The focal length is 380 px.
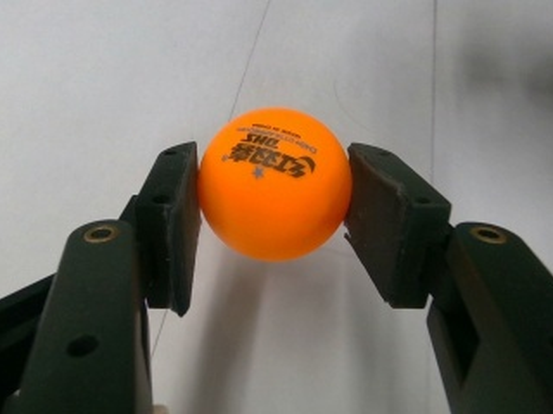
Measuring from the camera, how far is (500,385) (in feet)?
0.18

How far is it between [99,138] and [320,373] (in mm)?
128

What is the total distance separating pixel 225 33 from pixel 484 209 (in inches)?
5.91

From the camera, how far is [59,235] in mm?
134

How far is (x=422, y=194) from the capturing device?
0.08 metres

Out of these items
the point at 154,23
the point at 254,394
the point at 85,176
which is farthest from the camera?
the point at 154,23

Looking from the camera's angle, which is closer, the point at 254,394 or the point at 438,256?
the point at 438,256

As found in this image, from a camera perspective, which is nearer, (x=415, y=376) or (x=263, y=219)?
(x=263, y=219)

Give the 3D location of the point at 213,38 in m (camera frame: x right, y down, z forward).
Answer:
(-0.033, -0.087, 0.191)

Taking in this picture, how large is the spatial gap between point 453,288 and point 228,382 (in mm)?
81

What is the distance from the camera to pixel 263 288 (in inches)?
5.38

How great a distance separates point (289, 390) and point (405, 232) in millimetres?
75

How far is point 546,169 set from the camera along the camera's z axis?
0.18 meters

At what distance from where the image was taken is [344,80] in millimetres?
190

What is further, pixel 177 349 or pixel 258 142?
pixel 177 349

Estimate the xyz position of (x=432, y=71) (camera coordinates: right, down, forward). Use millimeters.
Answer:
(81, -71, 200)

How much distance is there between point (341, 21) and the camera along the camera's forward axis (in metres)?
0.21

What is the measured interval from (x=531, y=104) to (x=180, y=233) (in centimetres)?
20.1

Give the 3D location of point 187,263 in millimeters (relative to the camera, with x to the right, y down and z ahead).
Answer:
(-20, 12, 81)

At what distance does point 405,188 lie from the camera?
0.08 meters

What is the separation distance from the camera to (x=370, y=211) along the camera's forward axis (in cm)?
8.7

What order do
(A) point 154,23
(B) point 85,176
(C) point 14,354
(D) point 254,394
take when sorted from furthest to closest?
(A) point 154,23 > (B) point 85,176 > (D) point 254,394 > (C) point 14,354

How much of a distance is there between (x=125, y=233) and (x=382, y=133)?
13.8 cm
